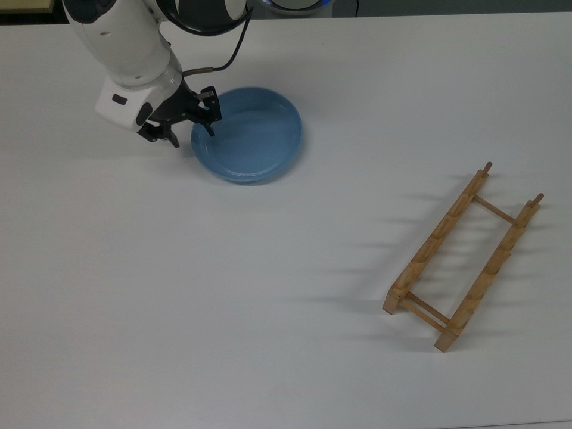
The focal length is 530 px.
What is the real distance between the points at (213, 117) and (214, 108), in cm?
2.5
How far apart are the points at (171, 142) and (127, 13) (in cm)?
32.6
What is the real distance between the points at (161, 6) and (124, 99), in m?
0.133
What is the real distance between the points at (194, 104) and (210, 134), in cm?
9.7
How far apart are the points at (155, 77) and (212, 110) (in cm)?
16.2
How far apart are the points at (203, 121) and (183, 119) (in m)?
0.035
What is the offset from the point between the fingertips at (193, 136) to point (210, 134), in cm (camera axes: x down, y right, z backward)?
-0.2, 3.2, 0.8
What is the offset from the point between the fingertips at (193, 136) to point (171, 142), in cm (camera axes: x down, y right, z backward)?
1.4, -3.2, 1.8
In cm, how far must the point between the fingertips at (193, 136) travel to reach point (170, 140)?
4.2
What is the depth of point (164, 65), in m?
0.692
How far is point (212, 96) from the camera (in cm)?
82.8
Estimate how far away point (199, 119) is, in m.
0.850
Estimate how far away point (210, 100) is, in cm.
82.6
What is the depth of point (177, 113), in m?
0.786
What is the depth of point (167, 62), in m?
0.696
